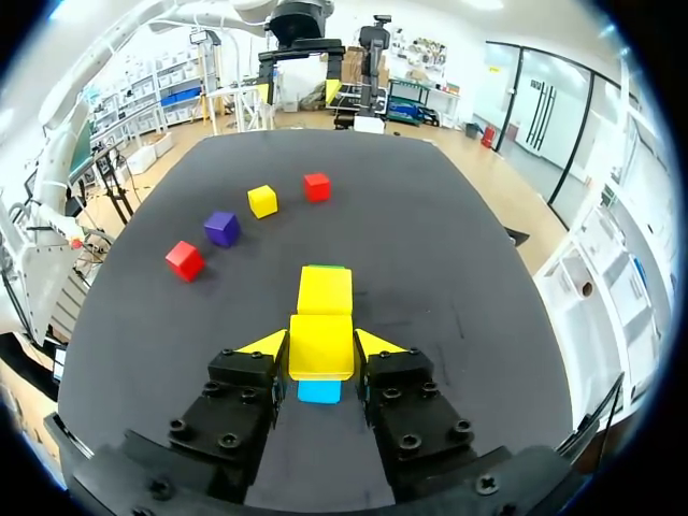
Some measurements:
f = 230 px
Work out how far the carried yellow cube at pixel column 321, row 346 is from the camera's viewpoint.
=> ~9.9 centimeters
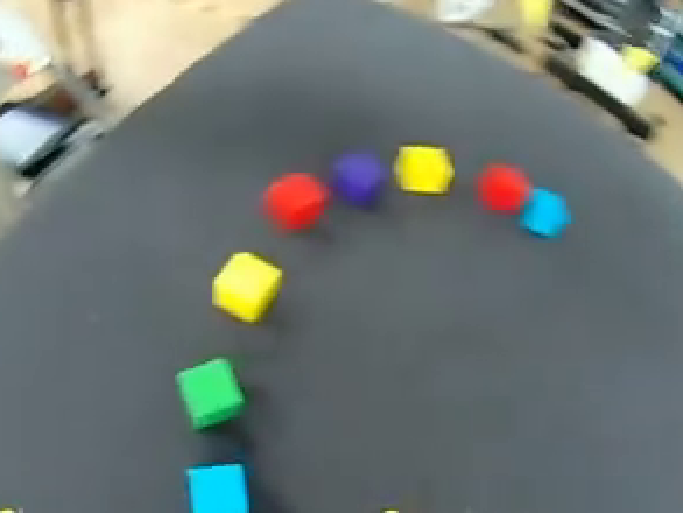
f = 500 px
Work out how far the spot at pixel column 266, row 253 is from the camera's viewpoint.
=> ~37.8 centimeters
